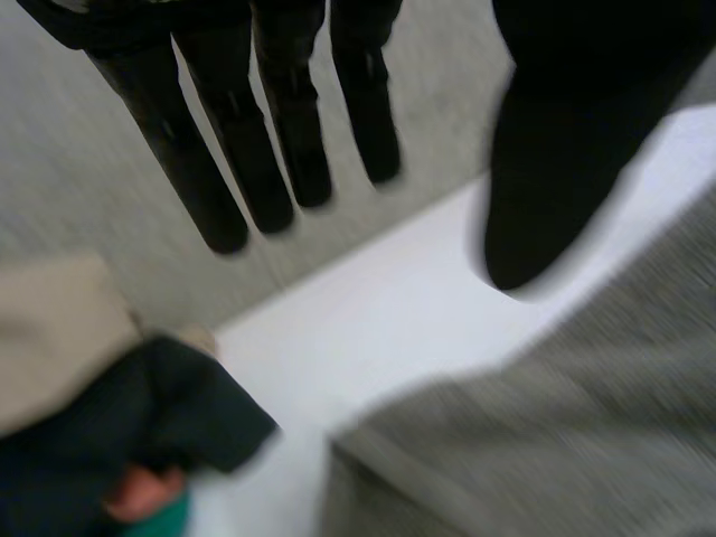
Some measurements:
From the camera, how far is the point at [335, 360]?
41.9 centimeters
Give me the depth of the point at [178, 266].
60.2 centimeters
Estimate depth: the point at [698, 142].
54.6 centimeters
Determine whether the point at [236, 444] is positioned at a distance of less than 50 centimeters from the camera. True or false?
true
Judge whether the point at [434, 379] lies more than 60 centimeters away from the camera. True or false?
false
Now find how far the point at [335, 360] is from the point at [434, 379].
11.9 centimeters
